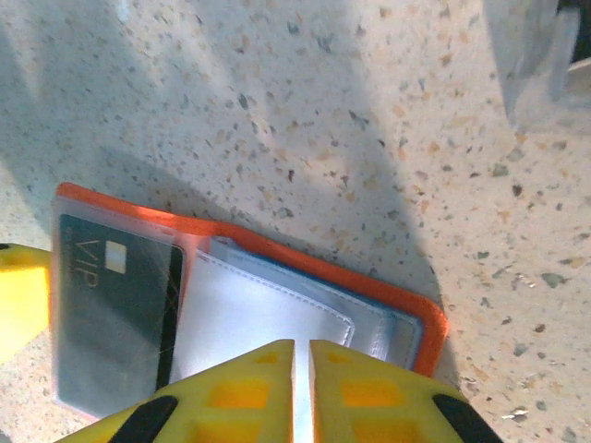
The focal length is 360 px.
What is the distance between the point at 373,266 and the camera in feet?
0.329

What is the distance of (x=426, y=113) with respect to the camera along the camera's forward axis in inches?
3.48

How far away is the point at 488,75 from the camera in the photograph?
0.081 metres

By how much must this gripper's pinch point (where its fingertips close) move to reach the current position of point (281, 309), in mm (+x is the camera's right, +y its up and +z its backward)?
(-6, 10, -12)

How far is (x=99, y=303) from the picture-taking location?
136 mm

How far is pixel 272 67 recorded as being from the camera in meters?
0.109

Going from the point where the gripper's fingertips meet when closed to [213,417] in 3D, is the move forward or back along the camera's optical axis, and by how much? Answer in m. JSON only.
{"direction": "back", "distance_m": 0.034}

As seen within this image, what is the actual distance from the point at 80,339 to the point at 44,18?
15.0 cm

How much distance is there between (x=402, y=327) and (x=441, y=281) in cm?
1.5

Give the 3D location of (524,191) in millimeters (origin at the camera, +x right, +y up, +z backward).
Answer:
(51, 8, -80)

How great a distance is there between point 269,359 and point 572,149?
7.8cm

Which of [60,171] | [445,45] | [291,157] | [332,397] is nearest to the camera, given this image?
[332,397]

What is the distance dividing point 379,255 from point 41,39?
0.632ft

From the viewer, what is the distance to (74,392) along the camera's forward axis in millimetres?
151

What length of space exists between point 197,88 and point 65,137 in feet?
0.299

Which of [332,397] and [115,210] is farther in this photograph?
[115,210]

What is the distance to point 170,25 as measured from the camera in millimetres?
129

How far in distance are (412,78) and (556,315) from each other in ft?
0.210

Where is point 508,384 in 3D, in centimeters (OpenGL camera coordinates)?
(5.1, -3.8, -8.6)

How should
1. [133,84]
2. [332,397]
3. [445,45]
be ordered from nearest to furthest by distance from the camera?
[332,397] → [445,45] → [133,84]

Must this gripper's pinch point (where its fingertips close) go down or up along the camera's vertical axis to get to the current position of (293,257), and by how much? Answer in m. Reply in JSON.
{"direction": "up", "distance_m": 0.025}

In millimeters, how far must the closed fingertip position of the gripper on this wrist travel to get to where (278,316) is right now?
16

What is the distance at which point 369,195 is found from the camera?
98mm

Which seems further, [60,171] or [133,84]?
[60,171]

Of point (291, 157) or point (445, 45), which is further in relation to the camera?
point (291, 157)

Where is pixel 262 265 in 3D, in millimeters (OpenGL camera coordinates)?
(-10, -12, -108)

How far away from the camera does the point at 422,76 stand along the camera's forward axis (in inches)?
3.46
